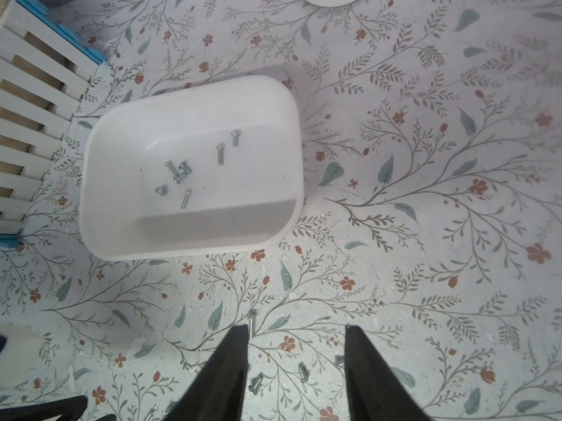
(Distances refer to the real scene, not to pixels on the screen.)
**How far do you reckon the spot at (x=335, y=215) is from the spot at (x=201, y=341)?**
8.2 in.

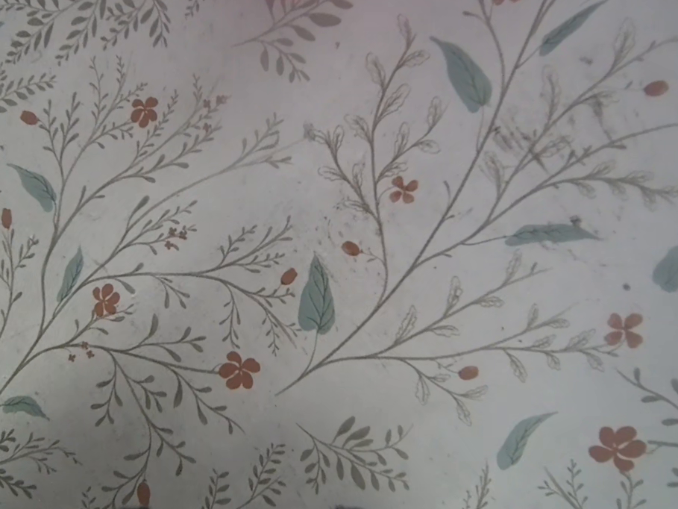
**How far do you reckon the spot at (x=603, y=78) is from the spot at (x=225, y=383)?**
8.0 in.

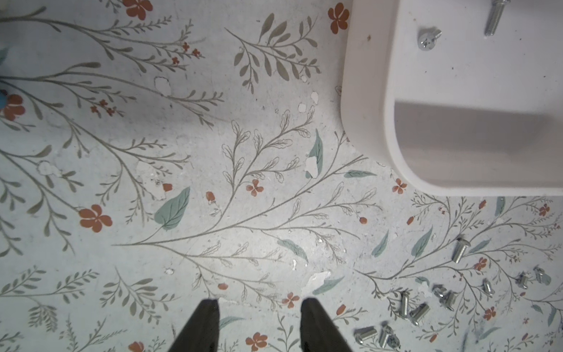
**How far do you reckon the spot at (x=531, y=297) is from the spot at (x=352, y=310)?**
9.4 in.

